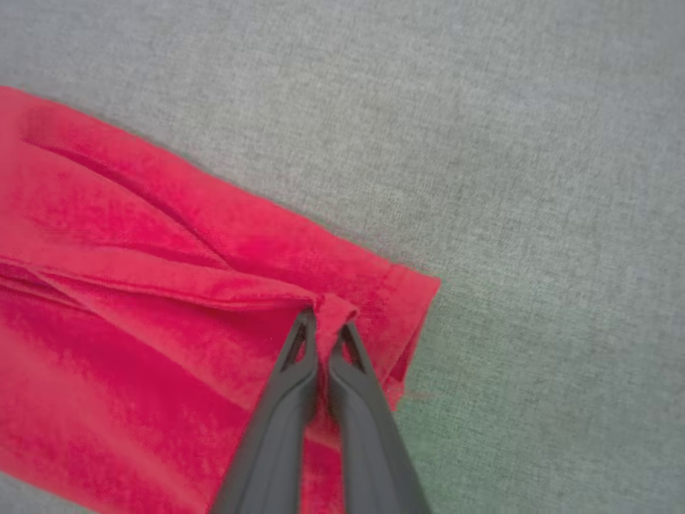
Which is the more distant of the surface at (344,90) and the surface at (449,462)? The surface at (344,90)
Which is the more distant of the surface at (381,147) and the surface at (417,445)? The surface at (381,147)
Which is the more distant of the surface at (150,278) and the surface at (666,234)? The surface at (666,234)
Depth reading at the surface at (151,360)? About 5.1 in
